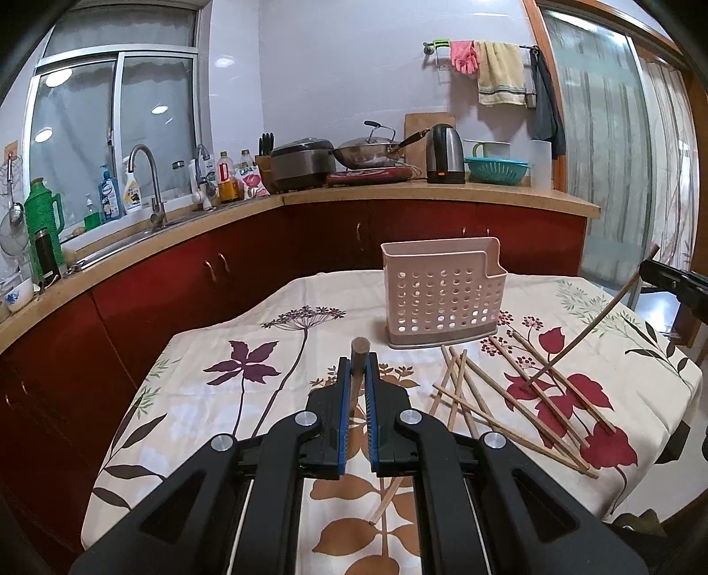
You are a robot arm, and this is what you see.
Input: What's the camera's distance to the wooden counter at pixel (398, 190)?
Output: From the lens, the wooden counter at pixel (398, 190) is about 80.6 cm away.
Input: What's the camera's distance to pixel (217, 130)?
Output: From the lens, pixel (217, 130) is about 118.1 cm away.
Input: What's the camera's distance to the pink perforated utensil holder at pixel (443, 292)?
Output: From the lens, the pink perforated utensil holder at pixel (443, 292) is about 36.1 cm away.
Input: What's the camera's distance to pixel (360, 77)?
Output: From the lens, pixel (360, 77) is about 112.1 cm away.
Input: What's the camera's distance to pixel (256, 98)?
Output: From the lens, pixel (256, 98) is about 135.4 cm away.
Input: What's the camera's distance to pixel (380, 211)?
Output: From the lens, pixel (380, 211) is about 87.1 cm away.
